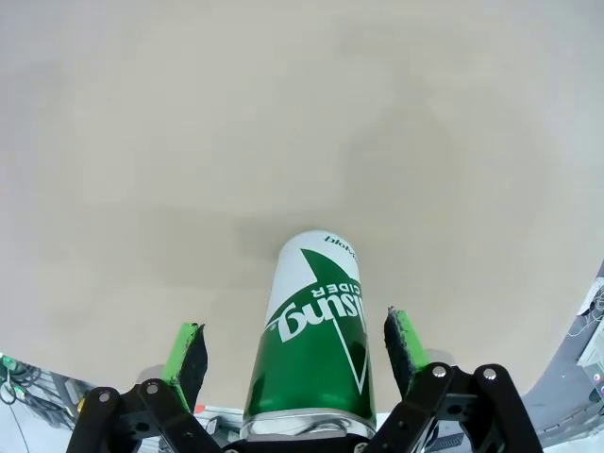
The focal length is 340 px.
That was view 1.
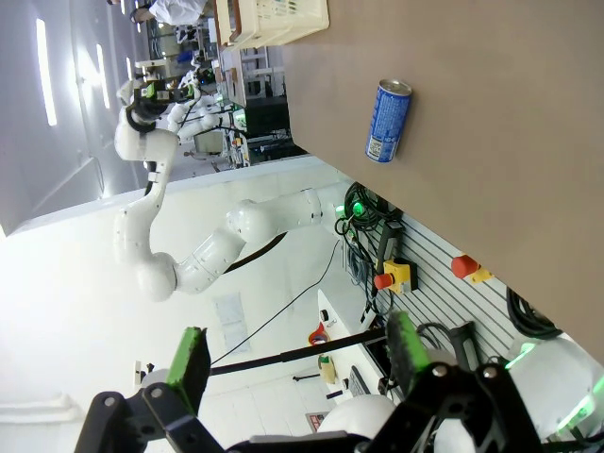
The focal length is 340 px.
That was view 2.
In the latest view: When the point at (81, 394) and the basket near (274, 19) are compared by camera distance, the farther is the point at (81, 394).
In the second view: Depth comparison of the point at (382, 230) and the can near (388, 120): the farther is the point at (382, 230).
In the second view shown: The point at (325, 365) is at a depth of 55.0 in.
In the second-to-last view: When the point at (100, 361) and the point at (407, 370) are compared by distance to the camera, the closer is the point at (407, 370).
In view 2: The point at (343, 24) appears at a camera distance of 23.4 in.
